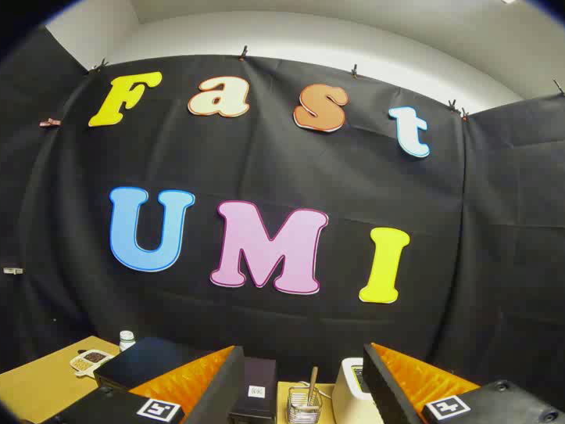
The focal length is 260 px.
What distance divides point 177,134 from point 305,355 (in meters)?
1.04

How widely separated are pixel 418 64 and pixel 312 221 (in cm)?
121.9

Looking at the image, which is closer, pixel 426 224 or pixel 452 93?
pixel 426 224

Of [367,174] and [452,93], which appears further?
[452,93]

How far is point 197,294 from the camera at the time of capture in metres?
0.79

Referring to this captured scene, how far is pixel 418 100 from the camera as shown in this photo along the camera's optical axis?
993 millimetres

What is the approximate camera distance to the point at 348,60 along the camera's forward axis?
1.00 meters

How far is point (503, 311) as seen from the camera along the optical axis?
624 mm

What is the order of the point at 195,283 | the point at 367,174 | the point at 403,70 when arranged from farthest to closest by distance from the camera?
1. the point at 403,70
2. the point at 367,174
3. the point at 195,283

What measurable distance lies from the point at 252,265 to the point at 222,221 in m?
0.19

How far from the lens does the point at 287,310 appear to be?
2.615 ft

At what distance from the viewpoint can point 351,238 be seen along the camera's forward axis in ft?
2.81

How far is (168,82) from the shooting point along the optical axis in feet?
2.96

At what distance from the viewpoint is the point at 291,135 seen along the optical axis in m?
0.90

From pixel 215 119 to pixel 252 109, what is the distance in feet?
0.47

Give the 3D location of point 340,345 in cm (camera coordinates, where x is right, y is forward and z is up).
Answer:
(20.1, 78.4, -54.5)

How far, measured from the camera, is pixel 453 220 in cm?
90.7

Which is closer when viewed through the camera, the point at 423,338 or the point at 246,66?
the point at 423,338

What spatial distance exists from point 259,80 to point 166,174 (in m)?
0.56

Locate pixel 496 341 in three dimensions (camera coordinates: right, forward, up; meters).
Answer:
(0.816, 0.592, -0.543)

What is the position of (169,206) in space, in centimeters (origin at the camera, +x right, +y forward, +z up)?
(-39.0, 82.4, 2.9)

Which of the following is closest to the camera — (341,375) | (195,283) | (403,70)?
(341,375)

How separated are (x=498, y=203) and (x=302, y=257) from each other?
85.8 cm
